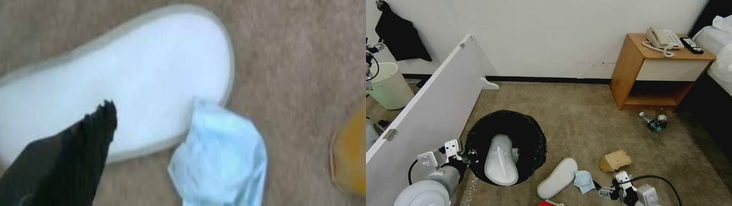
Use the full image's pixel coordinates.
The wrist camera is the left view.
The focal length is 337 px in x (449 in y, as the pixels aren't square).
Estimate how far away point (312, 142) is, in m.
0.389
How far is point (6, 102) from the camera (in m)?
0.343
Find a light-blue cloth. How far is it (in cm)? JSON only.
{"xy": [222, 172], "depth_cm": 33.9}
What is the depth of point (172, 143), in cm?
36.2
